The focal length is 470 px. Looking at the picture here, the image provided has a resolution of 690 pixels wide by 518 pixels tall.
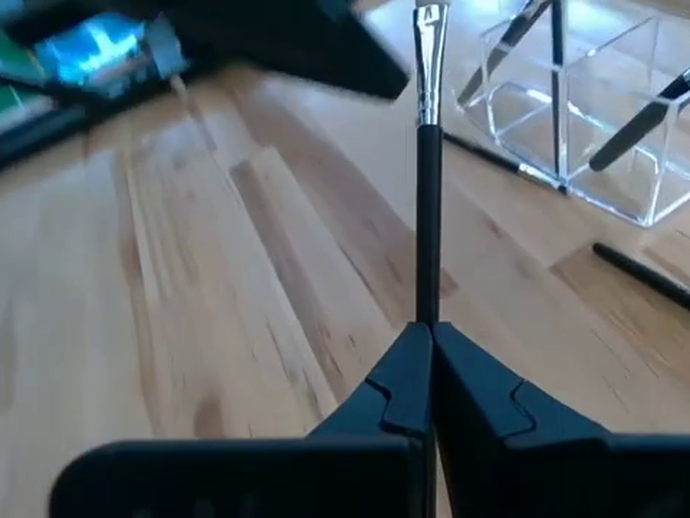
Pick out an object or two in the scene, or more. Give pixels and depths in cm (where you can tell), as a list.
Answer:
- makeup brush (427, 187): 10.7 cm
- clear holder (598, 107)

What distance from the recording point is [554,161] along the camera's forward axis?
291 millimetres

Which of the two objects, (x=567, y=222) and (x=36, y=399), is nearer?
(x=567, y=222)

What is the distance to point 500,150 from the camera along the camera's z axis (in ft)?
1.037

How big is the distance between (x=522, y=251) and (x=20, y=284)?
38.3 centimetres

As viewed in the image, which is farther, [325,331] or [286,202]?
[286,202]

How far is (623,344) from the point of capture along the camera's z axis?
0.665ft

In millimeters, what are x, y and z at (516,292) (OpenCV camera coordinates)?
(91, 18, 239)

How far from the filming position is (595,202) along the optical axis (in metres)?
0.260

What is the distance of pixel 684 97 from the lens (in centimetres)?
20.8

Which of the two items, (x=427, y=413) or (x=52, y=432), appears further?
(x=52, y=432)

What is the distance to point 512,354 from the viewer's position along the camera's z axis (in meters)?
0.219

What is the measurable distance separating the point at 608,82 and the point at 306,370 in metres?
0.296

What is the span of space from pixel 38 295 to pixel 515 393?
0.402 meters

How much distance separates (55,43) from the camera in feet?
2.721

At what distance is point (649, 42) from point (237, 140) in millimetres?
355

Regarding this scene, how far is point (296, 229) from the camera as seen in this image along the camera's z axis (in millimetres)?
330

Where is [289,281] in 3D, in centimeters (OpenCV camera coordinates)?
(-3.4, 1.4, 29.9)
